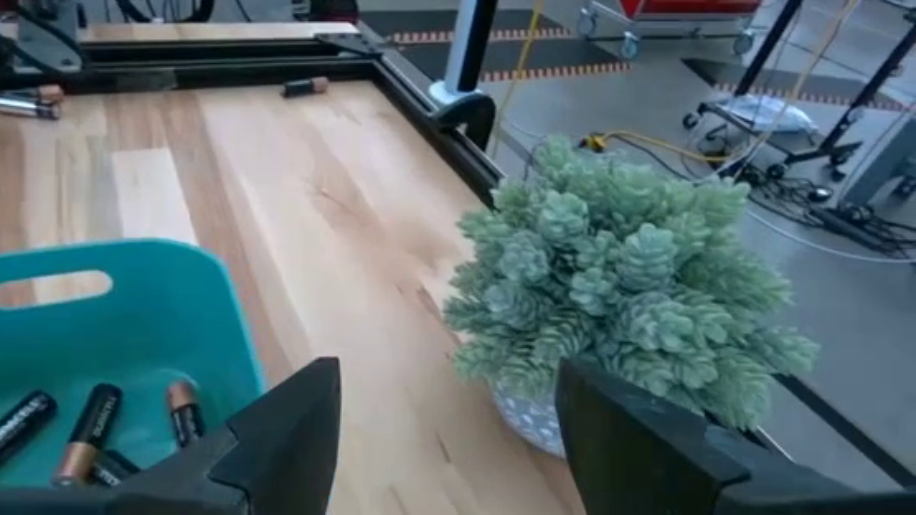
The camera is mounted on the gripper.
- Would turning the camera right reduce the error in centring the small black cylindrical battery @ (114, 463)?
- no
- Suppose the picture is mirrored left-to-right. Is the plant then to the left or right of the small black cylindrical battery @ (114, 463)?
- left
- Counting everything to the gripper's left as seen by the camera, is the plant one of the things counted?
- no
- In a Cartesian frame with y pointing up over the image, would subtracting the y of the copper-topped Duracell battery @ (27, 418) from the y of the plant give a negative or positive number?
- positive
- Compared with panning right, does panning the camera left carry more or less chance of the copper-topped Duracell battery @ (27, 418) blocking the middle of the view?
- more
